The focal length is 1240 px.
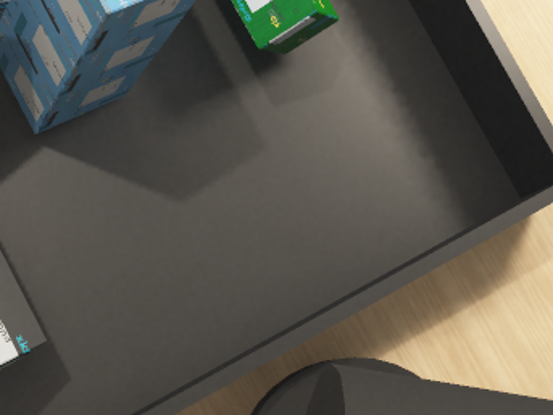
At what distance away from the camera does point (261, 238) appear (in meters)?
0.729

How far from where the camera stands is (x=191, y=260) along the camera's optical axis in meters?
0.720

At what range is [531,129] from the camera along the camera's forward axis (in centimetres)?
70.1

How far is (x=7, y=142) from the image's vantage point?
71.2 centimetres

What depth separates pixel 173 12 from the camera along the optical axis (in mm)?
600

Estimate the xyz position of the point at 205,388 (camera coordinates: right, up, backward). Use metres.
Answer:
(-0.037, -0.093, -0.639)

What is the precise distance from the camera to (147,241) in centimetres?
71.7

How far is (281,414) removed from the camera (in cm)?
68.3

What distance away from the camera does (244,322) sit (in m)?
0.720

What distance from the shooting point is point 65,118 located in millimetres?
703
